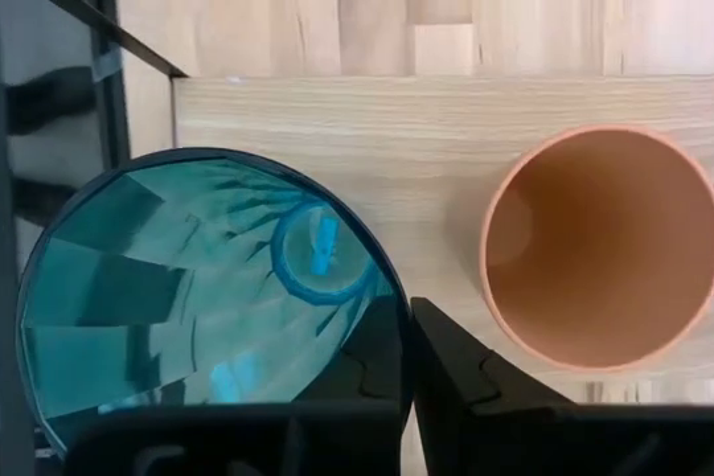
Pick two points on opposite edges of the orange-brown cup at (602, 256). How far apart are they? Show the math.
Physical size ≈ 8.2 cm
Edges: (602, 127), (602, 369)
Size in the image = 369 − 127 = 242 px
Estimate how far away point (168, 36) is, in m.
0.289
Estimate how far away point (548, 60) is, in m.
0.298
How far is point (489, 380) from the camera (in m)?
0.065
